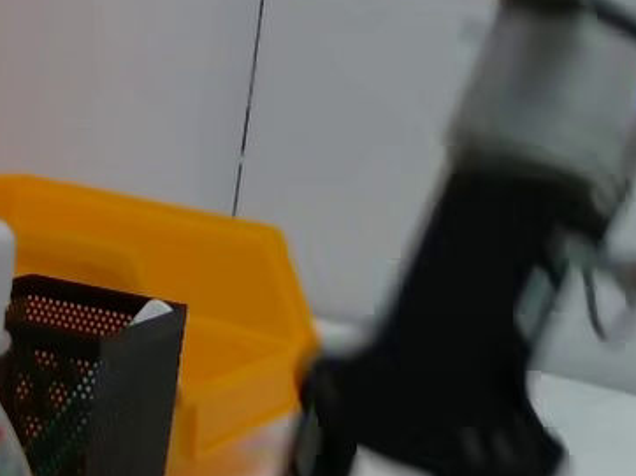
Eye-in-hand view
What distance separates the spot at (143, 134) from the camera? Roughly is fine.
Roughly 83 cm from the viewpoint.
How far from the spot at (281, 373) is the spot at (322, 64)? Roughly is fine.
Around 43 cm.
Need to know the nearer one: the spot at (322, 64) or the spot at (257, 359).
The spot at (257, 359) is nearer the lens.
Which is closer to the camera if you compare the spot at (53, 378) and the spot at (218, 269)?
The spot at (53, 378) is nearer.
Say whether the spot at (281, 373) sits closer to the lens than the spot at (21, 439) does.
No
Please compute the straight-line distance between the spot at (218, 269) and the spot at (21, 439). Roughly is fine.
The distance is about 23 cm.
